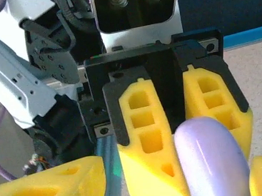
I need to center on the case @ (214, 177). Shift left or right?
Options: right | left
right
